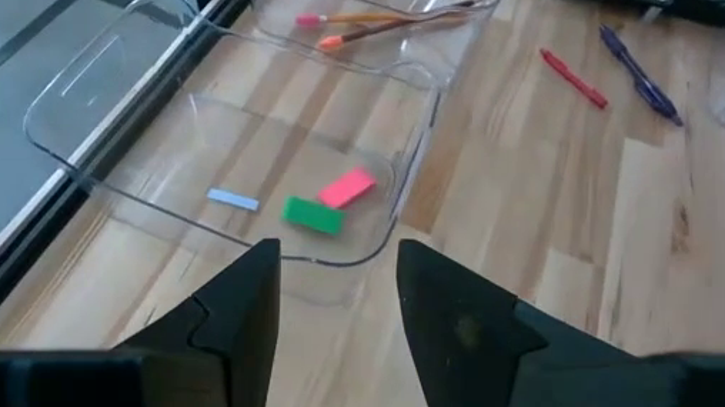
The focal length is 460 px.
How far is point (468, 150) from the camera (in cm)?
41.1
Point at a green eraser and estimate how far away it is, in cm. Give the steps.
Pixel: (311, 216)
Endpoints: (284, 206), (341, 224)
Span in pixels = sqrt((341 - 284)^2 + (224 - 206)^2) = 60 px
Real span: about 4.8 cm
Depth = focal length * real span / span in pixels = 460 * 4.8 / 60 = 36.8 cm
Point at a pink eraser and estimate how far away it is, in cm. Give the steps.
Pixel: (344, 189)
Endpoints: (324, 204), (369, 174)
Span in pixels = sqrt((369 - 324)^2 + (204 - 174)^2) = 54 px
Real span: about 4.7 cm
Depth = focal length * real span / span in pixels = 460 * 4.7 / 54 = 40.0 cm
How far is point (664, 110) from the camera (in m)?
0.43
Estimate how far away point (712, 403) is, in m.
0.04
